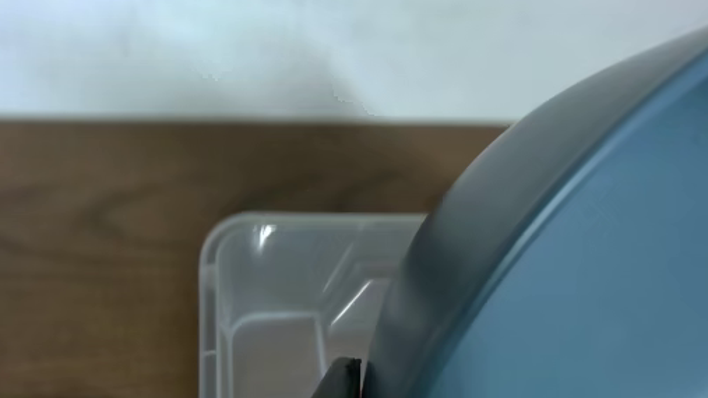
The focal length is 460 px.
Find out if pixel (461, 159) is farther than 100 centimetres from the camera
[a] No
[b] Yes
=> a
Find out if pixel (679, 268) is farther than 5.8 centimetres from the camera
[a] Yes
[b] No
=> a
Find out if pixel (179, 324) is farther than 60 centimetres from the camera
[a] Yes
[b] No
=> b
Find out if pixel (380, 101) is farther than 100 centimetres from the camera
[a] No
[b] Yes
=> a
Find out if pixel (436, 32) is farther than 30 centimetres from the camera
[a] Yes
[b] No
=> a
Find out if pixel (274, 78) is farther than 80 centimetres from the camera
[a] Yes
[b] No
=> b
